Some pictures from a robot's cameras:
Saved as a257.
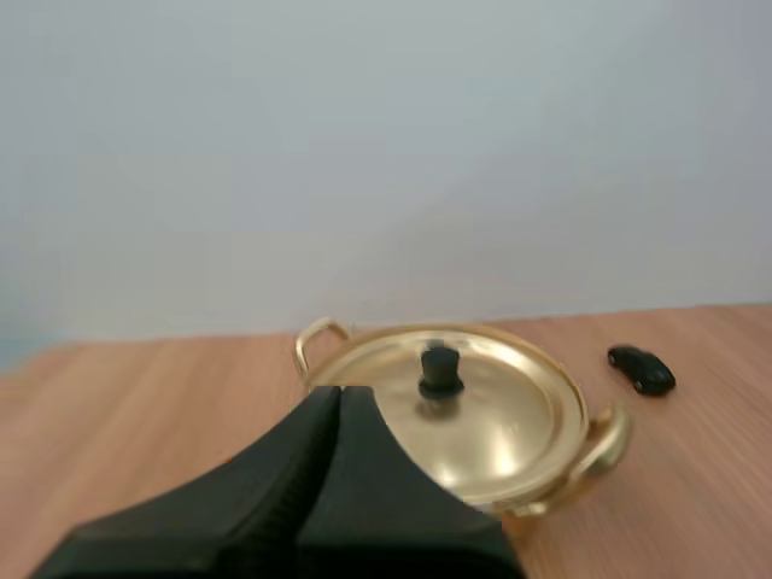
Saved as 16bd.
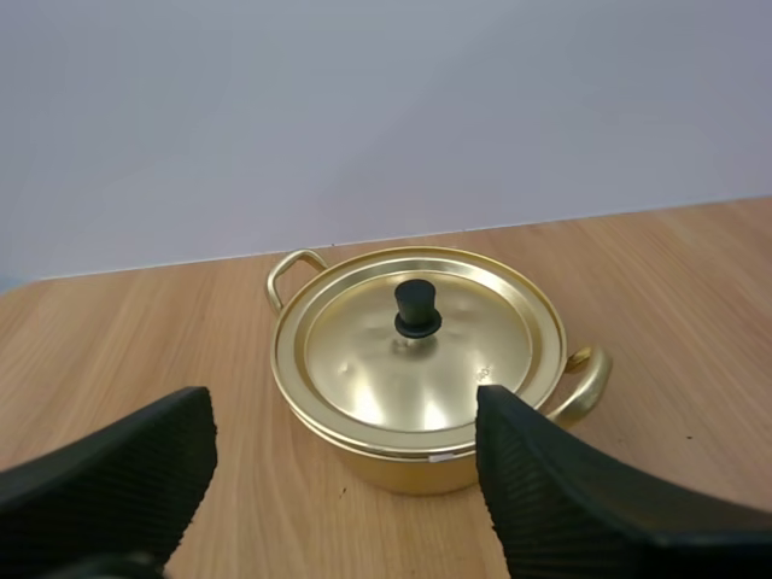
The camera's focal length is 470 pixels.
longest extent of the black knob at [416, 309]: 33 mm
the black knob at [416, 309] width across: 21 mm
